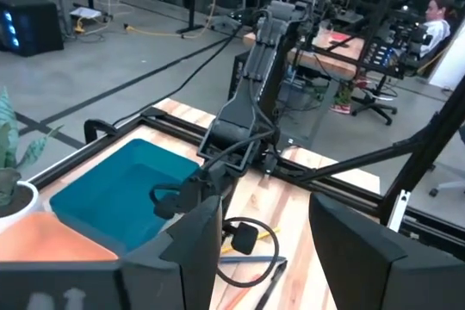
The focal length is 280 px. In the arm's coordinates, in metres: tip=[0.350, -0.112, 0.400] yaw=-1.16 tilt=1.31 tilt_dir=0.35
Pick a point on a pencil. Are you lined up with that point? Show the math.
Pencil: pixel (242, 292)
Where the gripper would land if it went straight down: below the picture
Offset right in the picture ~ 0.089 m
Offset up in the picture ~ 0.188 m
Picture right, in the arm's axes = (cos(yaw), sin(yaw)) = (cos(-1.16), sin(-1.16)) = (0.399, -0.917)
Picture up, in the arm's axes = (-sin(yaw), cos(yaw)) = (0.917, 0.399)
Move = offset right * picture right + offset up * picture up = 0.089 * (0.399, -0.917) + 0.188 * (0.917, 0.399) = (0.208, -0.007) m
Goal = tip + move = (0.350, -0.112) + (0.208, -0.007) = (0.558, -0.119) m
Distance to move = sqrt(0.208**2 + (-0.007)**2) = 0.208 m
Lined up (within 0.02 m)? 0.208 >= 0.02, so no
